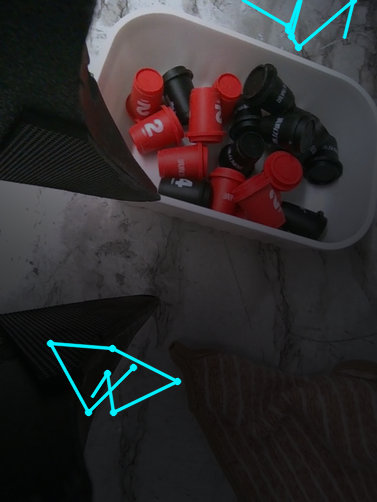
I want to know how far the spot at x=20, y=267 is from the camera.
0.257 m
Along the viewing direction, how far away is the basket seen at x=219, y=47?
0.266 m
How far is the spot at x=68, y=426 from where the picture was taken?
0.043 m
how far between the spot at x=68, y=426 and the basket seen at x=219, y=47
0.305 m
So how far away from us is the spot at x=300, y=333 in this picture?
0.293 m
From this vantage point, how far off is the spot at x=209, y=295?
0.283 m
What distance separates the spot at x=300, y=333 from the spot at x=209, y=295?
0.095 m
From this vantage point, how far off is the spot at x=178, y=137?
0.274 m
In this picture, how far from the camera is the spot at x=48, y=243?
0.264 m
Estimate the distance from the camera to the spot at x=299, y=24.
0.355 m
